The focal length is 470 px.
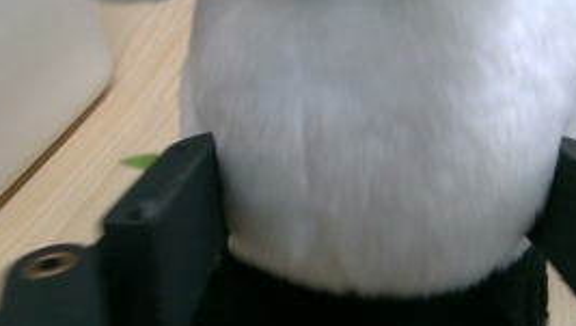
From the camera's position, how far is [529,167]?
8.1cm

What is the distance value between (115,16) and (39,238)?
0.743 feet

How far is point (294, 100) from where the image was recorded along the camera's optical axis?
85 mm

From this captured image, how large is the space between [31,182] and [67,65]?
0.245 feet

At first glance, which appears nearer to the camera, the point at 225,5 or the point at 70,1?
the point at 225,5

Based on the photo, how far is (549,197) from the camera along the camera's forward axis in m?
0.087

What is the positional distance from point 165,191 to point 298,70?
0.031m

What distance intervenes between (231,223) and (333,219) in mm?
23

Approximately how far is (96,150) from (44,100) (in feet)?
0.147

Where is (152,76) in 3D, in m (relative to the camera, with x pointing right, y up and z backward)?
(-0.104, 0.067, -0.367)

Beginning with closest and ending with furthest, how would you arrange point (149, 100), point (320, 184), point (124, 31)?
1. point (320, 184)
2. point (149, 100)
3. point (124, 31)

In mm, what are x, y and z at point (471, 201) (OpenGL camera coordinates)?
(33, -7, -81)

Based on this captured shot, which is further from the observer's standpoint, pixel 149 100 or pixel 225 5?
pixel 149 100

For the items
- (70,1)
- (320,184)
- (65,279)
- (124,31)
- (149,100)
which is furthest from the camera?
(124,31)

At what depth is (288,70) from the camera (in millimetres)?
85

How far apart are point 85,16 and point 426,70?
0.921 ft

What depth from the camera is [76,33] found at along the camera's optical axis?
11.72 inches

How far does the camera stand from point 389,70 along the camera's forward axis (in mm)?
79

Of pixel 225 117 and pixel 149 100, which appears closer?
pixel 225 117

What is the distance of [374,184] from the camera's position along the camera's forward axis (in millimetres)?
82

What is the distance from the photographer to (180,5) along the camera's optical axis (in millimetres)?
435

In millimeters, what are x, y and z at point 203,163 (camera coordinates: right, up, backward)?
(-15, 0, -88)

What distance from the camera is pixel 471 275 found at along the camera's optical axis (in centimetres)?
8.9
